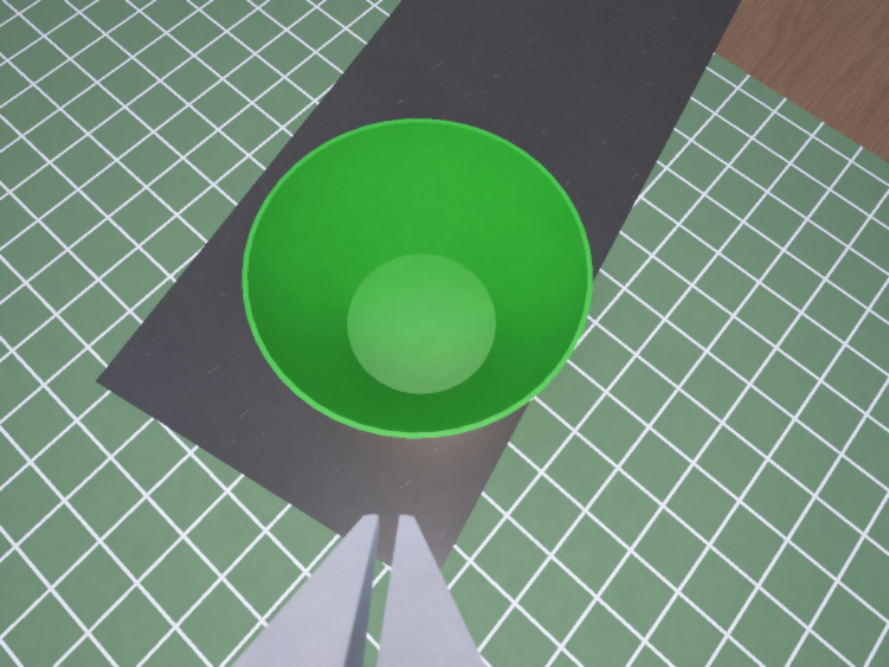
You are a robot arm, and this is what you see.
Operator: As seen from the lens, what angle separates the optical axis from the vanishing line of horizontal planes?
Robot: 72 degrees
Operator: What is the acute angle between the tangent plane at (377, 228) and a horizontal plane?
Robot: 63 degrees
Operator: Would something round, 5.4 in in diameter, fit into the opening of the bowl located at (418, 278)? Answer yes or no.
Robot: yes
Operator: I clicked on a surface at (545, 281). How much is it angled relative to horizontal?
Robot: 67 degrees
